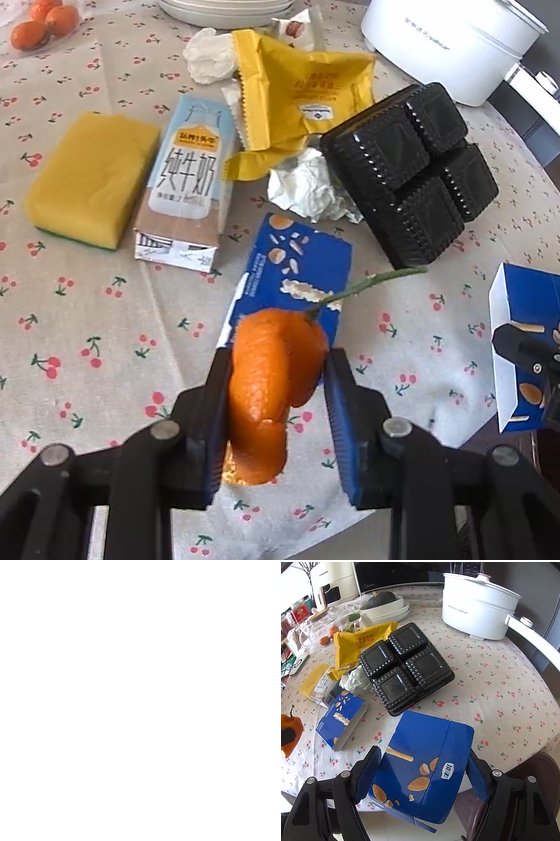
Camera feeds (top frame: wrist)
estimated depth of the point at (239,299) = 19.1 cm
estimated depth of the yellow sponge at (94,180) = 18.8 cm
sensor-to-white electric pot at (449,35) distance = 32.4 cm
